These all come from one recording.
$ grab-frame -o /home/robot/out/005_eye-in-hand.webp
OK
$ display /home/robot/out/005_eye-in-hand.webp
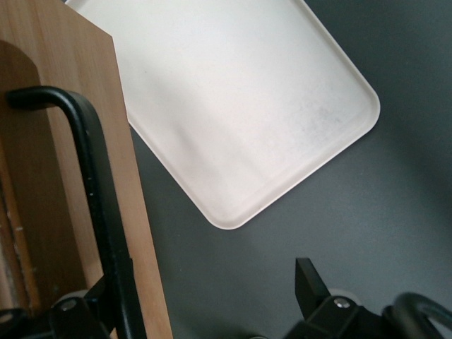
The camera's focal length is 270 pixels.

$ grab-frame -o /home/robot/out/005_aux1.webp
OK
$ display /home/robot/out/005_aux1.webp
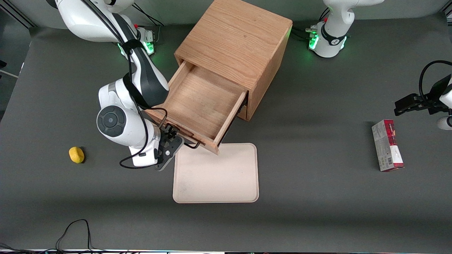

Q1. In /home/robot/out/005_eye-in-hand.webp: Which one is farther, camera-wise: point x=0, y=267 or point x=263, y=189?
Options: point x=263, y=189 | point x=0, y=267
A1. point x=263, y=189

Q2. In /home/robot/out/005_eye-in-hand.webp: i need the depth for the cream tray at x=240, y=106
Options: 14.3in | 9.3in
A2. 14.3in

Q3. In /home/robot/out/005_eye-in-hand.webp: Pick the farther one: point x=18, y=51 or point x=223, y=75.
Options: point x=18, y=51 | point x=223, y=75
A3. point x=223, y=75

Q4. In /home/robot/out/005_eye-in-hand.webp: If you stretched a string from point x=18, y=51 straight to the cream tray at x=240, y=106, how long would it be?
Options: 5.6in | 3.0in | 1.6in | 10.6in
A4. 10.6in

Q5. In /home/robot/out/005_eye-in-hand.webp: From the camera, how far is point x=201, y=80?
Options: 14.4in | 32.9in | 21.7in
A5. 14.4in

